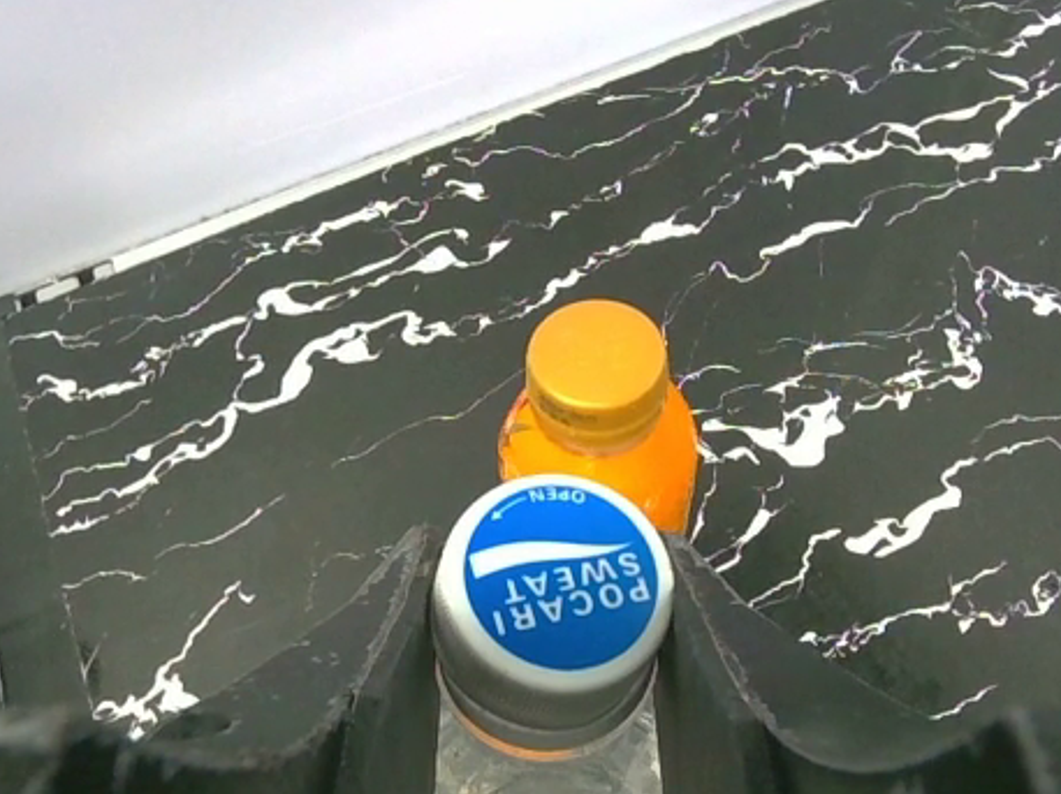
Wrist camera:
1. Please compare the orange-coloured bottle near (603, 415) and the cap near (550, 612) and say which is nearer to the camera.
Closer: the cap
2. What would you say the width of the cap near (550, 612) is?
Close to 2.9 cm.
